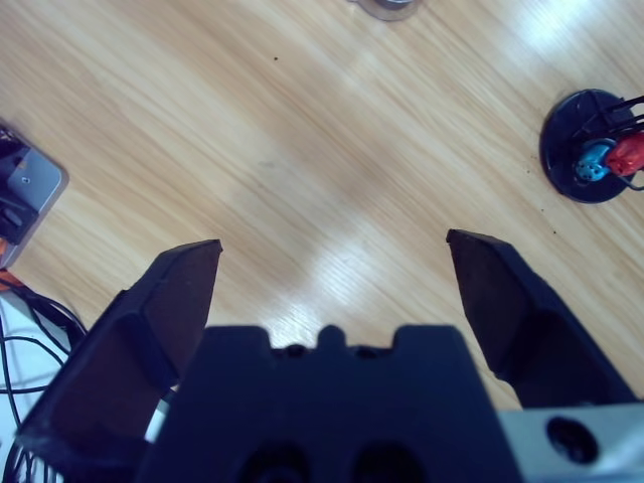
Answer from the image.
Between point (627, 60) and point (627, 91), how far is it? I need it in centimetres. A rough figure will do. The distance is about 3 centimetres.
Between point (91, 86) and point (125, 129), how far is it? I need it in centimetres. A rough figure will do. The distance is about 5 centimetres.
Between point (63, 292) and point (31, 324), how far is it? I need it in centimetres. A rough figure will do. The distance is about 4 centimetres.
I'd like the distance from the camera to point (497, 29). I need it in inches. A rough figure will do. The camera is 11 inches from point (497, 29).
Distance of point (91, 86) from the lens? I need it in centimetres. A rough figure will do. Around 26 centimetres.
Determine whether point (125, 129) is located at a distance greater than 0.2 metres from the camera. Yes
